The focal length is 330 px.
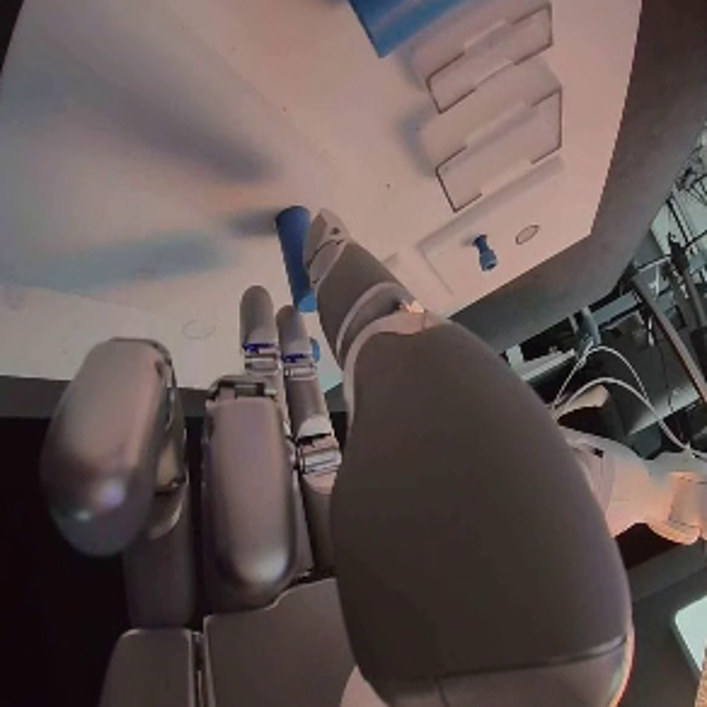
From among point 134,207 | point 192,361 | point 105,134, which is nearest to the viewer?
point 105,134

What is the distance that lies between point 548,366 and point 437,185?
1572mm

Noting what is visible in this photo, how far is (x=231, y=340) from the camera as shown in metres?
0.245

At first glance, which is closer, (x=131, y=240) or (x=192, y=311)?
(x=131, y=240)

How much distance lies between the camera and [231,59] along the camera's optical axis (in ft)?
0.293

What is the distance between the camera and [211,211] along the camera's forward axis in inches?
5.54

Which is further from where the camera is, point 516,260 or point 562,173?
point 516,260

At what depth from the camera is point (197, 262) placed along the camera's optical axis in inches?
6.47

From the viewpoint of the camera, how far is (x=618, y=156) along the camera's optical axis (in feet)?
0.623

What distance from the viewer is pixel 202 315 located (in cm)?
20.5

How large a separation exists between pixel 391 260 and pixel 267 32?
156 mm

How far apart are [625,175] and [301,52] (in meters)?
0.291

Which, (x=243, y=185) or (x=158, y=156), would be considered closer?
(x=158, y=156)

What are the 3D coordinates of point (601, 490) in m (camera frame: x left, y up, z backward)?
(-0.306, -0.131, -0.315)

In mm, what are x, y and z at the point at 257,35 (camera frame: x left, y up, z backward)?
(32, 83, -86)

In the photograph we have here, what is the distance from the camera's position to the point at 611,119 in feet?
0.503

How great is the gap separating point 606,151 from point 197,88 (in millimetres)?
259

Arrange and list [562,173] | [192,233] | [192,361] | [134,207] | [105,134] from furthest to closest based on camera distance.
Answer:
[192,361], [562,173], [192,233], [134,207], [105,134]

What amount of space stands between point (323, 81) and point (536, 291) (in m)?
0.399

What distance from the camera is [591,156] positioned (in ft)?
0.602

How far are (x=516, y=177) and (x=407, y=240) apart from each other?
8.1 centimetres

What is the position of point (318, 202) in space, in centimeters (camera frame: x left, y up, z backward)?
(1.8, 6.2, -16.2)

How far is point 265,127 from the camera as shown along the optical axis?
0.116 meters
